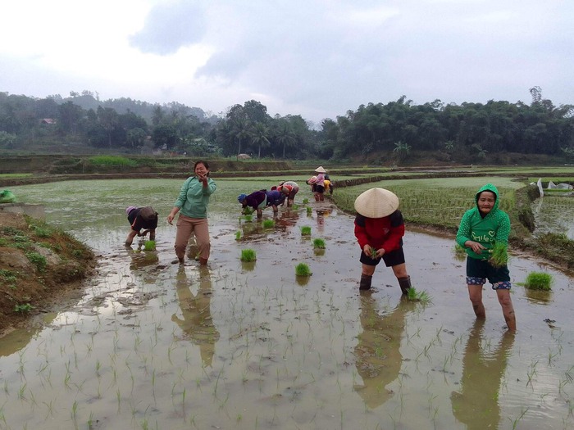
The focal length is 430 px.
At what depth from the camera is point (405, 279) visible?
191 inches

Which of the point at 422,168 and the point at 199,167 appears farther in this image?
the point at 422,168

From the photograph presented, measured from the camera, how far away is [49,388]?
2928 millimetres

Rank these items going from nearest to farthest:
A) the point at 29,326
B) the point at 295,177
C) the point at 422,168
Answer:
1. the point at 29,326
2. the point at 295,177
3. the point at 422,168

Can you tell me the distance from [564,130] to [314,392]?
68.3m

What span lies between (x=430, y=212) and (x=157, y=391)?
31.5ft

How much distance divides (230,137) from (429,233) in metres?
58.0

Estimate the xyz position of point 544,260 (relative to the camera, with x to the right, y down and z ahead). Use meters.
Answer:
(3.93, 0.70, 6.53)

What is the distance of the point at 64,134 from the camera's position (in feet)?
230

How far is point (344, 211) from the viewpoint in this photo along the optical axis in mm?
12516

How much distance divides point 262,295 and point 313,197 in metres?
11.5

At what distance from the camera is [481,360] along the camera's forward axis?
3328 millimetres

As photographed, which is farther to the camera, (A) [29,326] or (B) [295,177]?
(B) [295,177]

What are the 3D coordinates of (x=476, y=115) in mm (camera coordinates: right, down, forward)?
(25292, -13277, 57406)

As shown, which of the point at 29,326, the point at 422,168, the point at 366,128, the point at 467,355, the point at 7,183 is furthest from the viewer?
the point at 366,128

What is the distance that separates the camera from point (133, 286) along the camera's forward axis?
525cm

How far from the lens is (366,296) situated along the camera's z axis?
16.1 ft

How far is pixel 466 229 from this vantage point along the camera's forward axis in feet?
13.2

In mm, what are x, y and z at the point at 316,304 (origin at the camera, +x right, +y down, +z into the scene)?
(313, 961, 4613)

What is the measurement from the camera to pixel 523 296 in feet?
16.0

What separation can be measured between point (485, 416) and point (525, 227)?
23.1 ft

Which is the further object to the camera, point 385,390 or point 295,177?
point 295,177

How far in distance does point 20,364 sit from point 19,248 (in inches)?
94.2
